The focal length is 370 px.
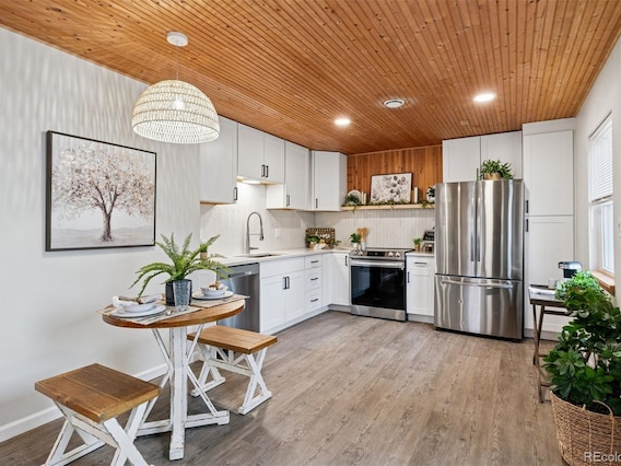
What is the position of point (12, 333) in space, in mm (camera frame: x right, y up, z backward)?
(-1790, -601, -2219)

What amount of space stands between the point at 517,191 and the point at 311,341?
107 inches

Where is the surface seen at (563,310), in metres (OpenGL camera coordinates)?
(2.62, -0.80, -3.92)

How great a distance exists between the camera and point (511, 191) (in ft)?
13.2

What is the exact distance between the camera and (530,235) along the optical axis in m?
4.16

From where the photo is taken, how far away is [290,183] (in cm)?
507

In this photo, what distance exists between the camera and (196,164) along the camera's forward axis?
3.47 metres

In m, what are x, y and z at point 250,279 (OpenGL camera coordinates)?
(-0.62, -0.48, -3.89)

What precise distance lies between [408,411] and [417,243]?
294 centimetres

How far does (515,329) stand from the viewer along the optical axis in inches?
159

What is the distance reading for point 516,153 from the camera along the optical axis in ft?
14.7

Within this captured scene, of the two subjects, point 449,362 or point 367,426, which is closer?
point 367,426

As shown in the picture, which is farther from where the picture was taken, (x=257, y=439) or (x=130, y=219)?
(x=130, y=219)

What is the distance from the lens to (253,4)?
6.46 feet

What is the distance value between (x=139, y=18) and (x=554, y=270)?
14.4ft

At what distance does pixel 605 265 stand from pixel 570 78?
1.51m

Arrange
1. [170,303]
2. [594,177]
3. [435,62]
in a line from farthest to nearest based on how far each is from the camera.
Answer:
1. [594,177]
2. [435,62]
3. [170,303]

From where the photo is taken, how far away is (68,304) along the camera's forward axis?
8.15ft

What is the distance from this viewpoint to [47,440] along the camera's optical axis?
2.18 m

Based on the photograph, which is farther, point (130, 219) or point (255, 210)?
point (255, 210)

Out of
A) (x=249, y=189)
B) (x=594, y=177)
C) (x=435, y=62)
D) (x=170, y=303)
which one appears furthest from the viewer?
(x=249, y=189)

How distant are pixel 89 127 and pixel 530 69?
322cm

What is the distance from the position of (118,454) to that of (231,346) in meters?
0.89
